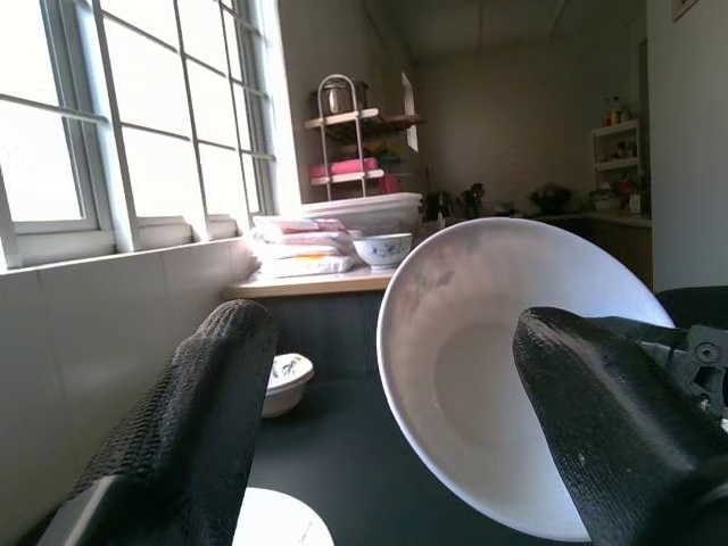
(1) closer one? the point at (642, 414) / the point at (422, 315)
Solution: point at (642, 414)
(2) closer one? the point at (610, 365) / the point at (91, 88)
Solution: point at (610, 365)
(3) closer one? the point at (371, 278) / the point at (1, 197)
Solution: point at (1, 197)
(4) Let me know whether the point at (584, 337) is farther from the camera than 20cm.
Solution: Nope
